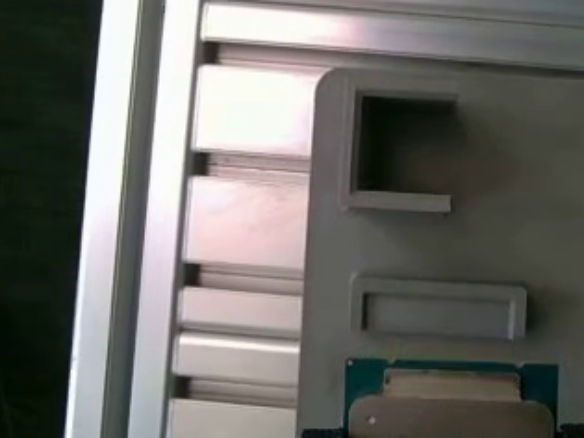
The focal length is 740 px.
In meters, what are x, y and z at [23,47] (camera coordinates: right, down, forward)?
(-0.411, -0.267, 1.191)

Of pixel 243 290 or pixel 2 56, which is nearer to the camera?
pixel 243 290

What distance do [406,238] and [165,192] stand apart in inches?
3.48

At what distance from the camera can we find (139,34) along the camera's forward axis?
27.3 cm

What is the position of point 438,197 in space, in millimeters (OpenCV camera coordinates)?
(43, -6, 212)

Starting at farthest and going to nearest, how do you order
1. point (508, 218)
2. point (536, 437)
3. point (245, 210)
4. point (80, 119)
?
point (80, 119)
point (245, 210)
point (508, 218)
point (536, 437)

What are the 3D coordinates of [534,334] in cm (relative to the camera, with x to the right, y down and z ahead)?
(8.4, 4.0, 24.7)

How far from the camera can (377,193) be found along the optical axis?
216 millimetres

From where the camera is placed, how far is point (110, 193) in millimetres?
277

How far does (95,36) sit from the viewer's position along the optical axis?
1.170 metres

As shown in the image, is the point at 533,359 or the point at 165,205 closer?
the point at 533,359

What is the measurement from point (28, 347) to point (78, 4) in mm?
528

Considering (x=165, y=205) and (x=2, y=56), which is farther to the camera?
(x=2, y=56)

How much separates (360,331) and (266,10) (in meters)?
0.118

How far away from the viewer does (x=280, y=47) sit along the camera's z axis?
267 millimetres

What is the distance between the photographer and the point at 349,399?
0.163 m

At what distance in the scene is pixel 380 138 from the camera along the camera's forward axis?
25.3 cm

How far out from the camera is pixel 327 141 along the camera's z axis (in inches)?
10.11

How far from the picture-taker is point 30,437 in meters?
1.199

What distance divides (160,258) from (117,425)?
0.206 ft

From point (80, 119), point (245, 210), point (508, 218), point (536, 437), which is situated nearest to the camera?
point (536, 437)

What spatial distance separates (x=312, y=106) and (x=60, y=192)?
0.984m

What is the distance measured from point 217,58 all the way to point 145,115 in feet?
0.110
